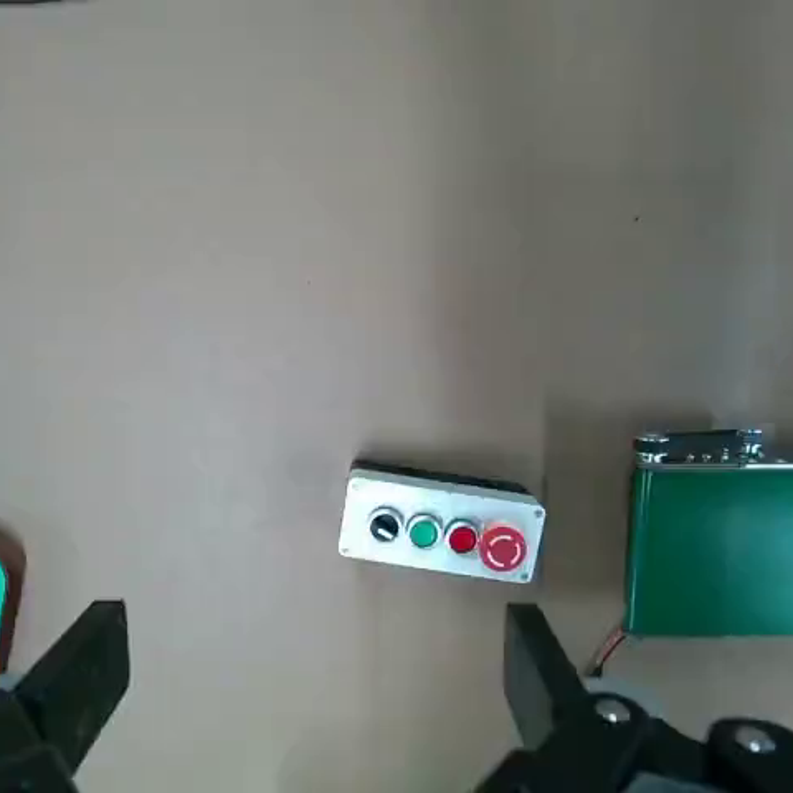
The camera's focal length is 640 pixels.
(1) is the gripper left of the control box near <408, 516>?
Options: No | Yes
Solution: Yes
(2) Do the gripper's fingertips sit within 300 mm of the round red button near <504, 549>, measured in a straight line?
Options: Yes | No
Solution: No
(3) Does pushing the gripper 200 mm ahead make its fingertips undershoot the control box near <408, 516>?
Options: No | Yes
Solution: Yes
